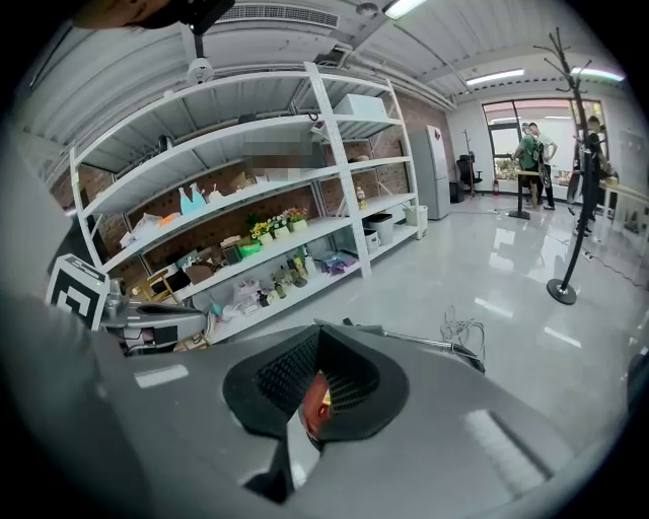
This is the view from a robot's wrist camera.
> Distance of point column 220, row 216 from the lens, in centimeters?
Approximately 128.3 cm.
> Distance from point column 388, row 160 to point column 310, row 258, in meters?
Straight line: 1.178 m.
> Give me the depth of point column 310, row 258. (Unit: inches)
Its depth is about 50.8 in.
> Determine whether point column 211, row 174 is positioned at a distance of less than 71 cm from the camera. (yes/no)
no
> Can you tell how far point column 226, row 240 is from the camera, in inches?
It's about 48.7 in away.
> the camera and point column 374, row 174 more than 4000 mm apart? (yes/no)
no
